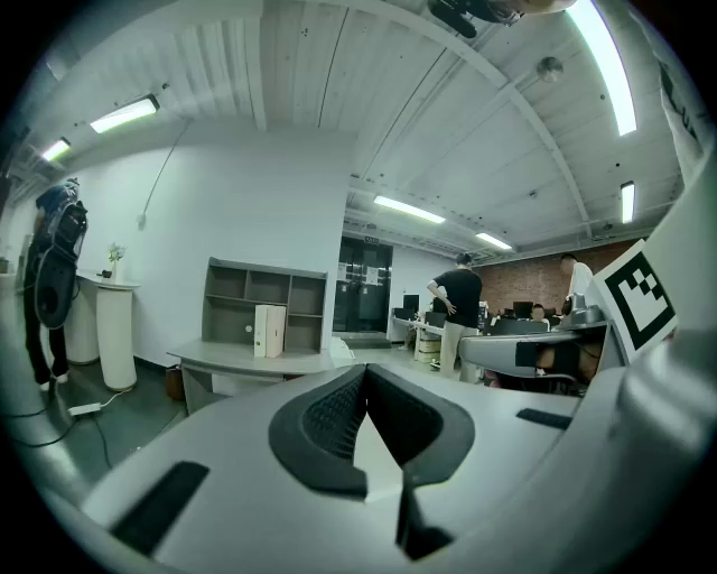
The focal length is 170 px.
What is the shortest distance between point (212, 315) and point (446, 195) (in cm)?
324.5

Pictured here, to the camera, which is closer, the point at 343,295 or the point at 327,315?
the point at 327,315

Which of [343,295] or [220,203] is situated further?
[343,295]

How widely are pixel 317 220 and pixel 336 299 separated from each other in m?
2.78

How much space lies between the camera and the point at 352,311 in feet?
13.35

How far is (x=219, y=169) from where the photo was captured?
105.2 cm

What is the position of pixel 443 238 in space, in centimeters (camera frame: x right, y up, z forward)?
(193.4, 101.3, 361.0)

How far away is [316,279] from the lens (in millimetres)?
1306

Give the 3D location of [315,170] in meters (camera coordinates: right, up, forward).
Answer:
(-0.393, 0.998, 1.336)

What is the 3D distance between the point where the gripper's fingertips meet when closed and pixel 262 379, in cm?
96.0

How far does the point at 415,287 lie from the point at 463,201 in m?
2.65

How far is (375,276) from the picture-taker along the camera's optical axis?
4.34 m

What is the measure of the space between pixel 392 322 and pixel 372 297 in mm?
824

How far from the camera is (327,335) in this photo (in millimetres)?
1316

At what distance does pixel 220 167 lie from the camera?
105.6cm

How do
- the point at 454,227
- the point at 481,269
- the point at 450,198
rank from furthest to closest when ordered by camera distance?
the point at 481,269 > the point at 454,227 > the point at 450,198

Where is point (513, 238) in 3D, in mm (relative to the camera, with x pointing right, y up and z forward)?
(3721, 1058, 3177)

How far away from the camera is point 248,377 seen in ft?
2.40

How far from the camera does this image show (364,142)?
5.222 ft

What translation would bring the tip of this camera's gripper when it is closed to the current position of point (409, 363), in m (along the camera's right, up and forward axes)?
(0.915, -1.450, 2.755)

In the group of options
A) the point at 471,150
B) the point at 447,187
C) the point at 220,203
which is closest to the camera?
the point at 220,203

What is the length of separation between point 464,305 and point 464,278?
30.7cm

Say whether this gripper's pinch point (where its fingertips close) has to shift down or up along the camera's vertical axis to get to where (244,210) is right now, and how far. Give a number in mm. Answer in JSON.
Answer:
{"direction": "up", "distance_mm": 625}

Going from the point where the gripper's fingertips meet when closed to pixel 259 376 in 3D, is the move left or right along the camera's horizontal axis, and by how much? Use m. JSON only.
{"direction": "left", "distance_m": 0.532}

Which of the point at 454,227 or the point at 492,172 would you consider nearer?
the point at 492,172

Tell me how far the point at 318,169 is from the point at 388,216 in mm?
2040

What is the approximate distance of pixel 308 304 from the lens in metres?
1.27
